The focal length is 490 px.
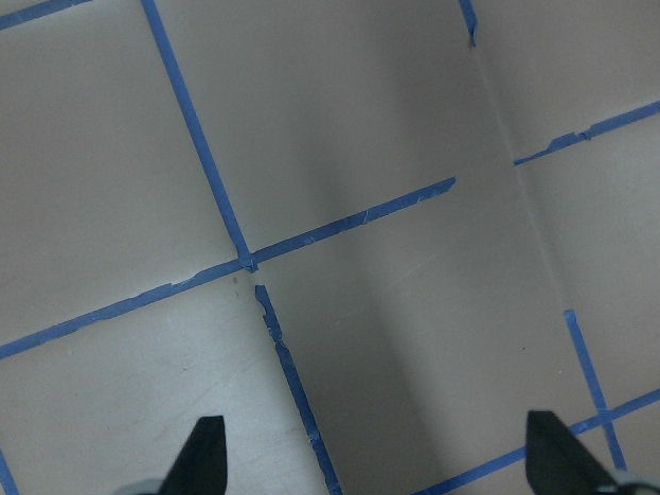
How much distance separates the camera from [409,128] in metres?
0.407

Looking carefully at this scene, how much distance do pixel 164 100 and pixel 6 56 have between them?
12.4 centimetres

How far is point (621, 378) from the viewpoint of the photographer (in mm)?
428

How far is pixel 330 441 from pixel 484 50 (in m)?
0.353

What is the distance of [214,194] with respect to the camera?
0.397 meters

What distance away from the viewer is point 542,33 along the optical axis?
1.351ft

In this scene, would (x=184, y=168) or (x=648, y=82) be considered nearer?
(x=184, y=168)

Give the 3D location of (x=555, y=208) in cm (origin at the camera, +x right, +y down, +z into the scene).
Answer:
(19.4, -3.4, 41.8)

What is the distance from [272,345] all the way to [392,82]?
23.9 centimetres

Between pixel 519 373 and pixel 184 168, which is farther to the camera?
pixel 519 373

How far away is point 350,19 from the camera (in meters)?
0.400

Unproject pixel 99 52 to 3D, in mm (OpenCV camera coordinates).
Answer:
(-182, -154, 386)

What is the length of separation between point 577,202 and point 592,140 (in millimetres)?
55

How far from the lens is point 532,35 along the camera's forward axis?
41.1cm

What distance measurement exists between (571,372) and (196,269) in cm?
33.2

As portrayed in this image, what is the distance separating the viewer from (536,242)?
418mm

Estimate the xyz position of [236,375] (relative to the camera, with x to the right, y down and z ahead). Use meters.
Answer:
(-0.076, 0.105, 0.404)

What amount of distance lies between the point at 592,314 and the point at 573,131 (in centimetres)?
15.9

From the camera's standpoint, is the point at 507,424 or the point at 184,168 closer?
the point at 184,168

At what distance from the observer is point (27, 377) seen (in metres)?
0.392

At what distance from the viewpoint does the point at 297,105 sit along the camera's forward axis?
0.399 metres
